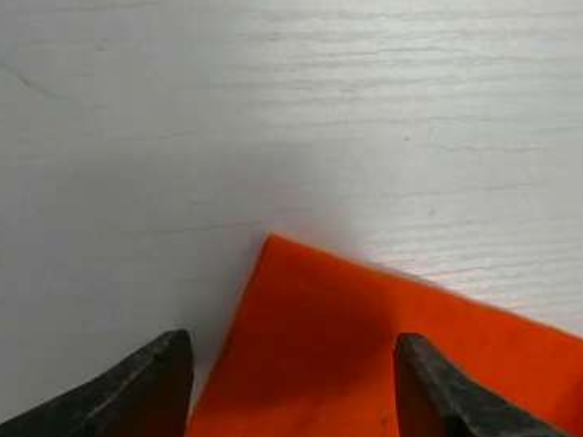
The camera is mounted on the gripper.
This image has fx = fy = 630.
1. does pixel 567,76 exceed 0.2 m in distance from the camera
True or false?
False.
